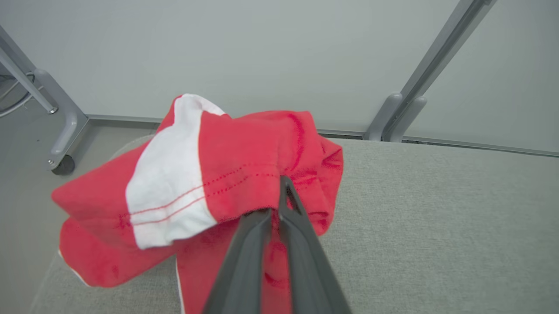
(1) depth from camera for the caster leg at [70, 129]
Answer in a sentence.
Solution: From the viewpoint of this photo, the caster leg at [70, 129] is 59.8 centimeters away.
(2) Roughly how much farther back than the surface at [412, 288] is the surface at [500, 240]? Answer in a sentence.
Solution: In this image, the surface at [500, 240] is behind the surface at [412, 288] by roughly 4.3 centimeters.
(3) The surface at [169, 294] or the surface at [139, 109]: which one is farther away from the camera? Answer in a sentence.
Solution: Of the surface at [169, 294] and the surface at [139, 109], the one sitting further away is the surface at [139, 109].
